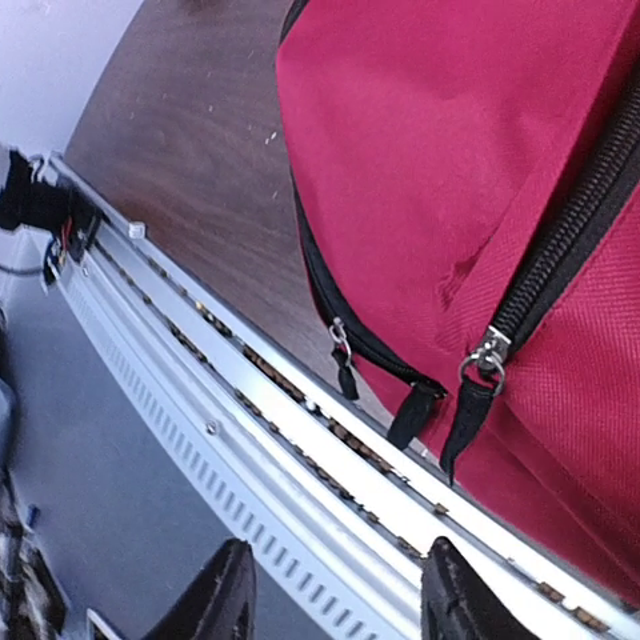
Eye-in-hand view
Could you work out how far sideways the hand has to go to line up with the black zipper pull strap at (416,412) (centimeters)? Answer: 3.1 centimeters right, roughly.
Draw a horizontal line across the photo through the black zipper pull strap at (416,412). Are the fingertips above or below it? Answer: The fingertips appear below the black zipper pull strap at (416,412) in the photo.
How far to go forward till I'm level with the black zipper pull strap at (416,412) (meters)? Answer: It's 0.077 meters.
